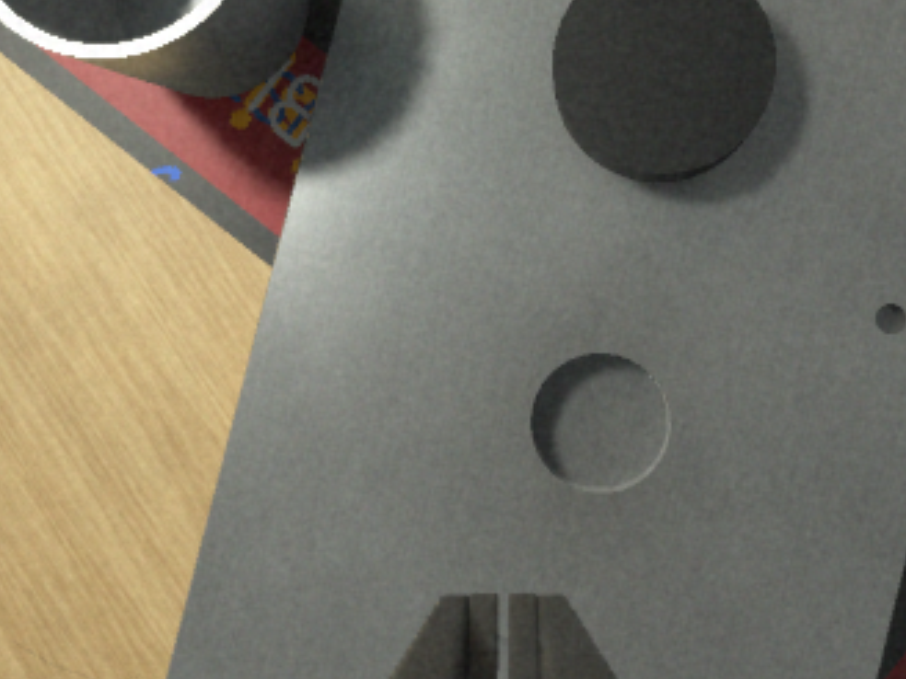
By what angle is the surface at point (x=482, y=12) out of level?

~0 degrees

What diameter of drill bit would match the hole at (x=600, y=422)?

~0.03 meters

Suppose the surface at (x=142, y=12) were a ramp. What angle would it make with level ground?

~0 degrees

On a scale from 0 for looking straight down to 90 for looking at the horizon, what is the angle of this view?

~7 degrees

